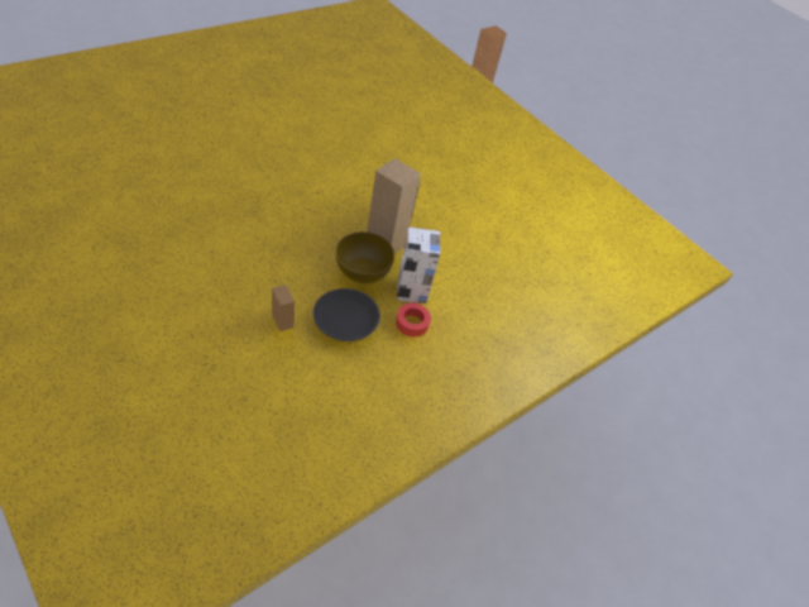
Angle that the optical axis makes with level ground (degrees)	49
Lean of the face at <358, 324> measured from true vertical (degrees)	90
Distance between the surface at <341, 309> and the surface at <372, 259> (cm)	12
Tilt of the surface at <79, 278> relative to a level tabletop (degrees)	0
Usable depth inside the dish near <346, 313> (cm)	1
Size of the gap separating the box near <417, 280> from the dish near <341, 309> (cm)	4
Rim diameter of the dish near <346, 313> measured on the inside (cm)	9
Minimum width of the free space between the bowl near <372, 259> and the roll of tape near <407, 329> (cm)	6
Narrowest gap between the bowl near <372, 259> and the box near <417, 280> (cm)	1
